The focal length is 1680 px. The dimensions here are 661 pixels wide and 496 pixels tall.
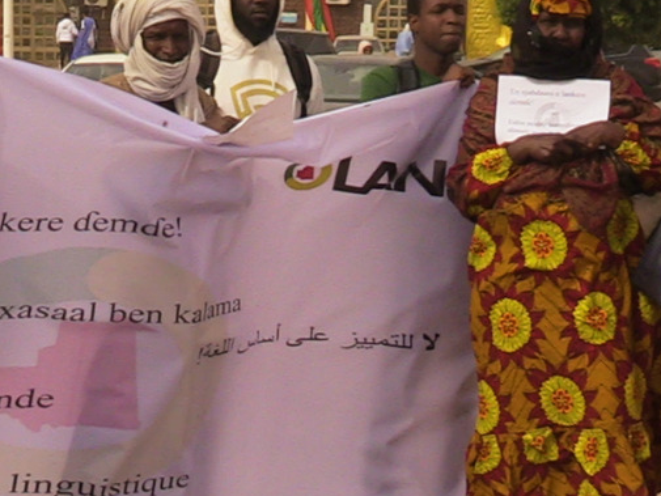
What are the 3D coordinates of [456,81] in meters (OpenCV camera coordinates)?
(0.39, -0.52, 5.30)

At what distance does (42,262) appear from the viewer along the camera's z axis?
434cm

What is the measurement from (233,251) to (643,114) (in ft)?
4.24

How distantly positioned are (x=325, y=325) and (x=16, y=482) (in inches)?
46.0

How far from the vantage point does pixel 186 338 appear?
470 centimetres

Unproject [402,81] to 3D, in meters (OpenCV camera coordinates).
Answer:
(0.25, -0.58, 5.96)

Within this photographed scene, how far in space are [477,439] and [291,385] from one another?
606 mm

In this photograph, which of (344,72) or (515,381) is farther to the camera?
(344,72)

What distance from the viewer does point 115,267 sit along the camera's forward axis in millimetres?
4485

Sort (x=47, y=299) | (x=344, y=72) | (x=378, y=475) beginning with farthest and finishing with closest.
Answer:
(x=344, y=72) → (x=378, y=475) → (x=47, y=299)

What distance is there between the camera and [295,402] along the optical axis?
199 inches

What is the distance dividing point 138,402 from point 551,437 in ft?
4.19

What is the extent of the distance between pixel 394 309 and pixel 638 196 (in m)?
0.83

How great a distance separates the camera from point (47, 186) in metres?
4.32

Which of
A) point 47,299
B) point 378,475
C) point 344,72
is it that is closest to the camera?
point 47,299

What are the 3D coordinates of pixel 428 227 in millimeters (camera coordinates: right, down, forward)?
(303, -65, 5308)

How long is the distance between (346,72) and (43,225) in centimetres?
1265

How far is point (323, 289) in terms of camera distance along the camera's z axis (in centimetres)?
510

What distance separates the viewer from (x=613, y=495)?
199 inches

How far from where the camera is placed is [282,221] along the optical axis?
196 inches

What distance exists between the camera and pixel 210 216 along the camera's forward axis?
4.73m

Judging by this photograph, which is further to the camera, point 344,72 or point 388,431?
point 344,72
